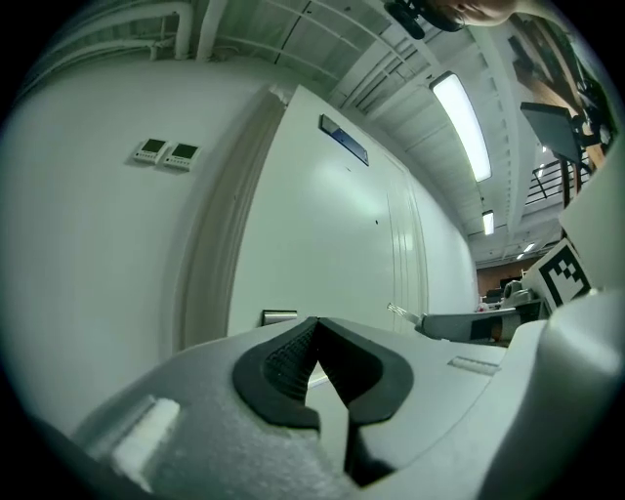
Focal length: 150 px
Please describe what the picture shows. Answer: A fisheye view shows a gripper with black fingers in front of a white door, with two small square panels on the white wall to the left and lit fixtures on the ceiling.
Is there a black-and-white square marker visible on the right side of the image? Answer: Yes, a black-and-white square marker is visible on the right side.
Let me know whether the spot at (258, 253) is farther from the camera than 53 centimetres. Reply YES or NO. Answer: NO
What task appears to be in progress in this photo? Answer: Possibly opening or closing a door.
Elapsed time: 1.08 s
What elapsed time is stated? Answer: The stated elapsed time is 1.08 s.
I want to know how far the spot near (279, 317) is from the camera. No need to be exact. Answer: 24 centimetres
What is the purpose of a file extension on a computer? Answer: A file extension indicates the type of a file, which helps the computer choose a suitable program to open it.
what is distance of the spot at (263, 278) to the camera
No need to be exact. Answer: 24 centimetres
